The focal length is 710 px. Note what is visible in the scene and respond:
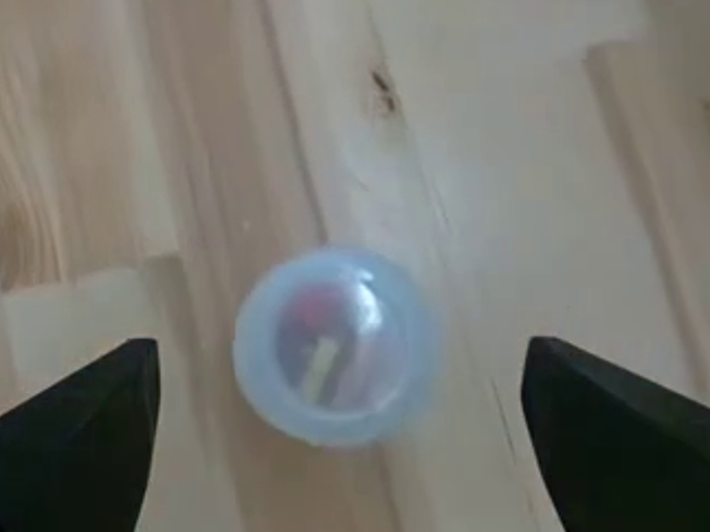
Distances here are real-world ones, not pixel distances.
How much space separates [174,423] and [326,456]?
3.6 centimetres

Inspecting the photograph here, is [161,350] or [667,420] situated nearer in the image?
[667,420]

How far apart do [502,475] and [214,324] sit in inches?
3.01

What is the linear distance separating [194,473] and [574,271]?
0.104 metres

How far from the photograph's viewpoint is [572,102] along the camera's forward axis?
18.8cm

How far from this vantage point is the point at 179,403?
165 mm

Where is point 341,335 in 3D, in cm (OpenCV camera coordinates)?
(-0.4, 1.7, 17.3)

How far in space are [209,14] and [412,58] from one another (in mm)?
53

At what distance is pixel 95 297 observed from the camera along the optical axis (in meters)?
0.167

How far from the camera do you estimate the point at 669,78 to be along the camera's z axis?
0.192 metres

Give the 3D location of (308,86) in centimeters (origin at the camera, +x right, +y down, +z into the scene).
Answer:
(-1.2, -4.6, 18.1)

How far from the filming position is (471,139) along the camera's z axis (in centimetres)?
18.4

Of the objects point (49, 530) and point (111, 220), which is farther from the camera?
point (111, 220)

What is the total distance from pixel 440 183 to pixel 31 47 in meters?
0.110

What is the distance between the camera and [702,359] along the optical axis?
0.182m

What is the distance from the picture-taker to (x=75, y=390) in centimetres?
8.2

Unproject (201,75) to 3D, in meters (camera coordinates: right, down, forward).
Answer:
(-0.039, -0.048, 0.178)

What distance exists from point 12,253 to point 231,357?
59 mm

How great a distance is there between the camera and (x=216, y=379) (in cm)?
16.7

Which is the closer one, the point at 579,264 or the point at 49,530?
the point at 49,530

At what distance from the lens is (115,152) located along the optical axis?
0.172 metres
